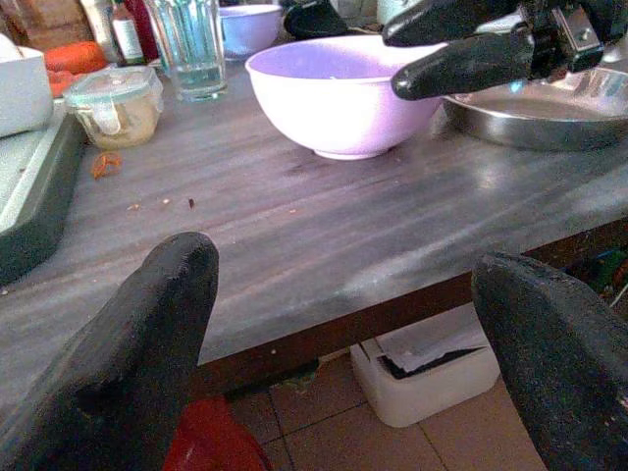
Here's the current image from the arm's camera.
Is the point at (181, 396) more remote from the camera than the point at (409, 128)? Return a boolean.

False

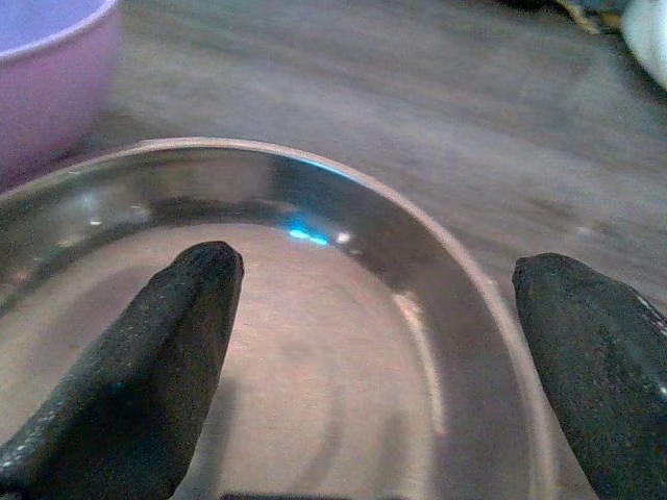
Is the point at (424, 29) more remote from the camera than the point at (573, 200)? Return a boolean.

True

